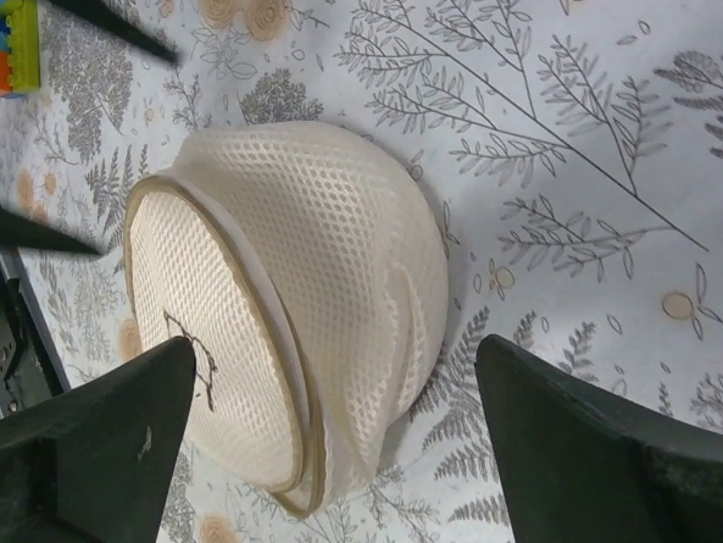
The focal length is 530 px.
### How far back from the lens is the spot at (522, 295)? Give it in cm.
around 19.5cm

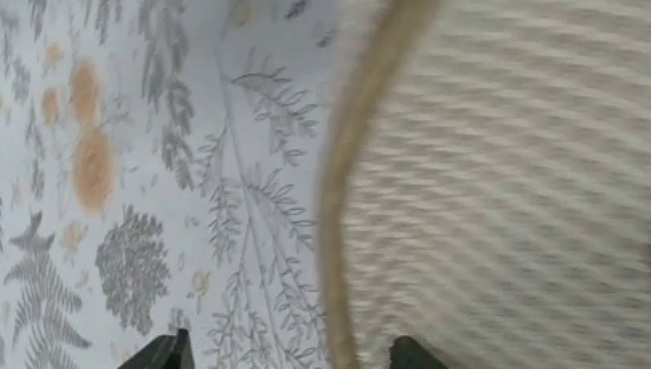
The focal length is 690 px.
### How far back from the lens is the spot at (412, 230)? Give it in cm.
around 13.0cm

